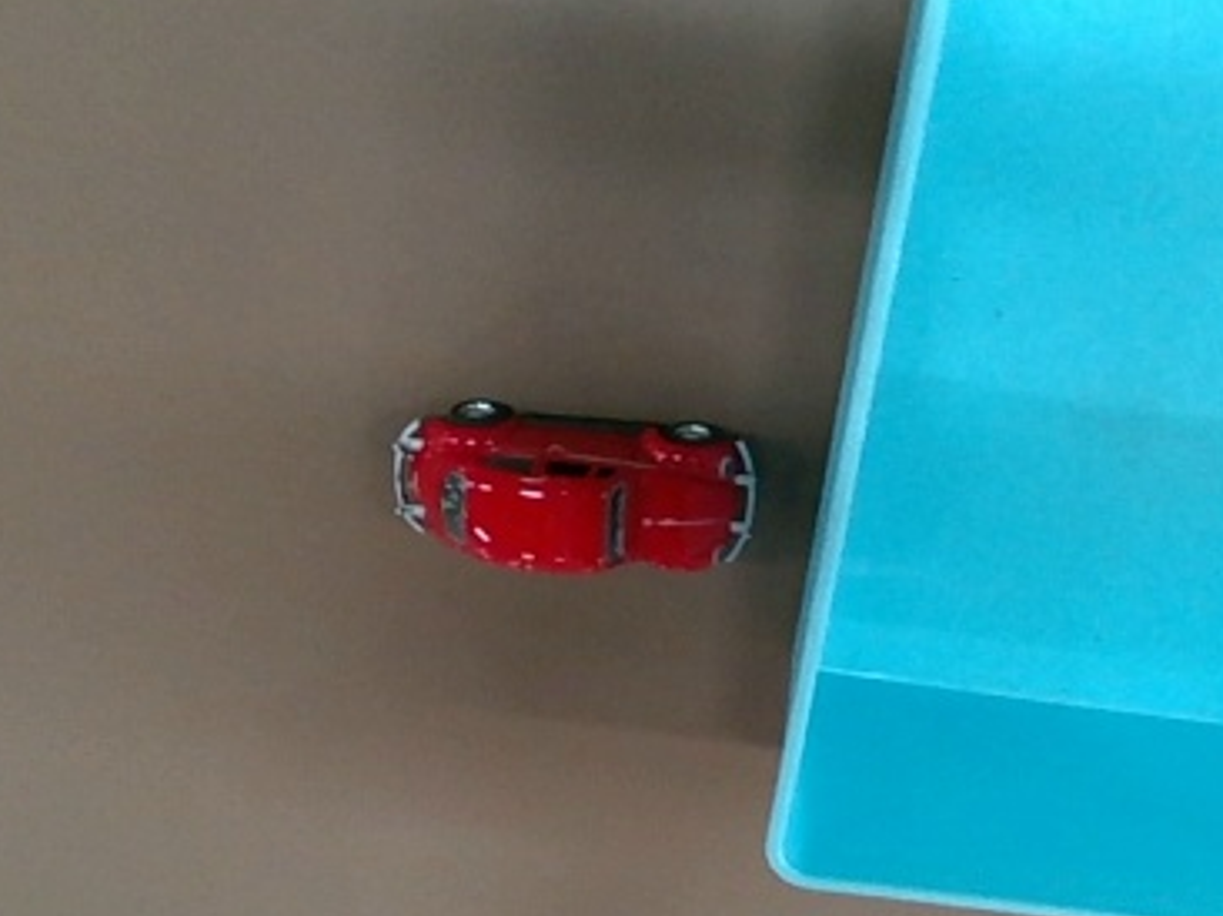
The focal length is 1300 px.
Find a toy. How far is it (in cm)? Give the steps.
Location: (519, 489)
Edge pixels: (396, 472), (754, 511)
Size in pixels = sqrt((754 - 396)^2 + (511 - 472)^2) = 360 px
Physical size: about 11.5 cm
Distance = focal length * physical size / size in pixels = 1300 * 11.5 / 360 = 41.5 cm
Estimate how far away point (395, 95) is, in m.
0.37
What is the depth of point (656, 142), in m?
0.37
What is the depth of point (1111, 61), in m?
0.35
